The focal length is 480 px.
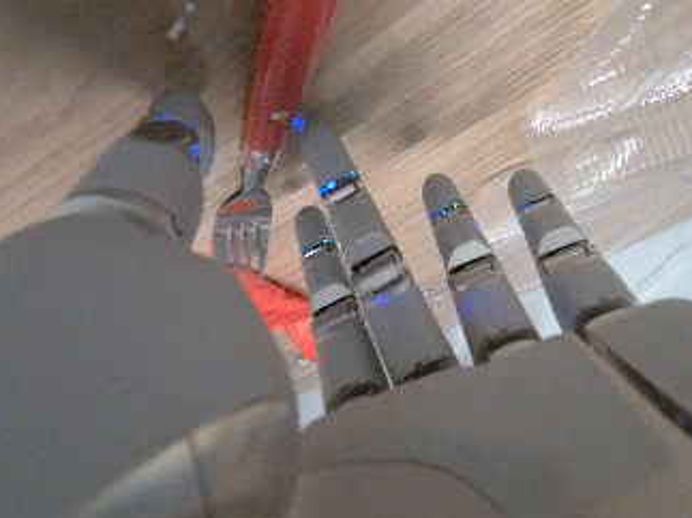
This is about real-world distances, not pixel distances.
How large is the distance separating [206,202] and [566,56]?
14.9cm

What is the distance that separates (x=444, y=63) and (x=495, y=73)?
0.091 ft

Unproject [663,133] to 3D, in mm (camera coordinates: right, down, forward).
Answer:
(172, -62, 250)

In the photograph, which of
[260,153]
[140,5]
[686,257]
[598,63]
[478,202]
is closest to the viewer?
[140,5]

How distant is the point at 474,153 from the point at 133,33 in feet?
0.527

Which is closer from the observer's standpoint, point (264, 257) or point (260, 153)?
point (260, 153)

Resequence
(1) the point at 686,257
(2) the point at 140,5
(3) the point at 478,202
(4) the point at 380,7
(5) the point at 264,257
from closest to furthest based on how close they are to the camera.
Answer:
(2) the point at 140,5
(4) the point at 380,7
(5) the point at 264,257
(3) the point at 478,202
(1) the point at 686,257

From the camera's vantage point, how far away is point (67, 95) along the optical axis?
0.124 metres

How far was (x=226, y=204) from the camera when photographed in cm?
19.3

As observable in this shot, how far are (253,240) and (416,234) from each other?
0.119 m

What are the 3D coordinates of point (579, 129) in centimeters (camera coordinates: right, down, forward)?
(12.0, -6.1, 23.7)

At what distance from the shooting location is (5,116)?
0.124 metres

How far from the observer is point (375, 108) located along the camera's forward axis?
0.170 metres

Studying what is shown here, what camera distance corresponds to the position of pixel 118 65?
0.120 meters

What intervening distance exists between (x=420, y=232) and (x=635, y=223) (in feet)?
0.511

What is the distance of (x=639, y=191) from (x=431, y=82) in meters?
0.226

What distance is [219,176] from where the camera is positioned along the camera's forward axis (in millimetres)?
177

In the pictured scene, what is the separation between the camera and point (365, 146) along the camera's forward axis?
0.625 ft

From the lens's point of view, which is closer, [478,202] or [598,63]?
[598,63]

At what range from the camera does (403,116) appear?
0.594 ft

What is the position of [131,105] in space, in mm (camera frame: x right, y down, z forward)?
(-59, -39, 134)

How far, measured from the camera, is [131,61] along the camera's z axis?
0.120 m

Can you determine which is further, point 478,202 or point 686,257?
point 686,257
